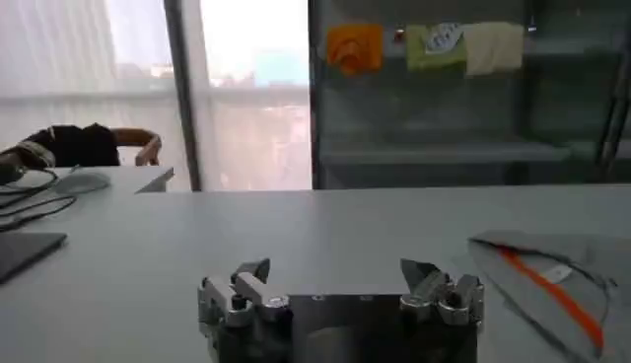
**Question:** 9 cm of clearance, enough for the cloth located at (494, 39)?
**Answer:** No.

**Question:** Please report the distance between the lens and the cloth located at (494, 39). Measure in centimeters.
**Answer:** About 105.2 cm.

